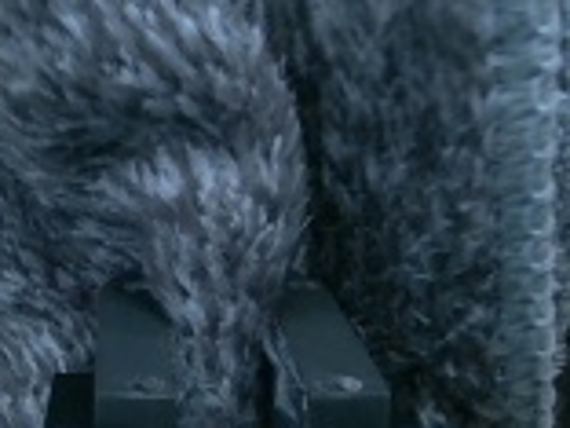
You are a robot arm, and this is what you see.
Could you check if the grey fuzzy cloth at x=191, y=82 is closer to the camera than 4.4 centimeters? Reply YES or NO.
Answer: NO
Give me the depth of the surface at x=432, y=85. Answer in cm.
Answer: 9.4 centimeters
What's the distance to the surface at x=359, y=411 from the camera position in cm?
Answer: 7.7 centimeters
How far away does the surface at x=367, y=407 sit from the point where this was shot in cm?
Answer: 7.7 centimeters
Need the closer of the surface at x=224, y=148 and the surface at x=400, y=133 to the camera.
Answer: The surface at x=224, y=148
